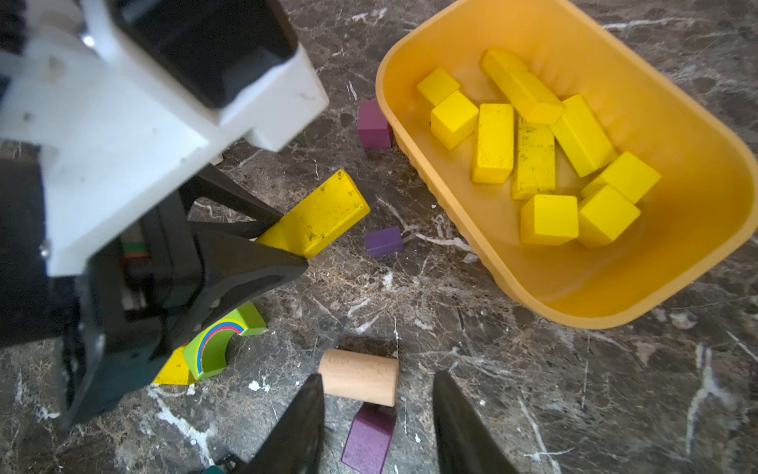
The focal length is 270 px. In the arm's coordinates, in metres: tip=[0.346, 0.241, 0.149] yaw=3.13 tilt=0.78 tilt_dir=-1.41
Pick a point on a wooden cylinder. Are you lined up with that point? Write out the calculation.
Wooden cylinder: pixel (359, 376)
Spot straight below the gripper: (405, 351)
Offset right in the image ~ -0.032 m
Offset up in the image ~ -0.014 m
Image right, in the arm's axes = (cos(yaw), sin(yaw)) = (cos(3.13), sin(3.13)) = (-1.000, 0.012)
Image up, in the arm's axes = (-sin(yaw), cos(yaw)) = (-0.012, -1.000)
Move = offset right * image right + offset up * image up = -0.032 * (-1.000, 0.012) + (-0.014) * (-0.012, -1.000) = (0.032, 0.014) m
Target = tip + move = (0.346, 0.241) + (0.032, 0.014) = (0.378, 0.255) m
Length of the move = sqrt(0.032**2 + 0.014**2) = 0.035 m
Lined up (within 0.02 m)? 0.035 >= 0.02, so no
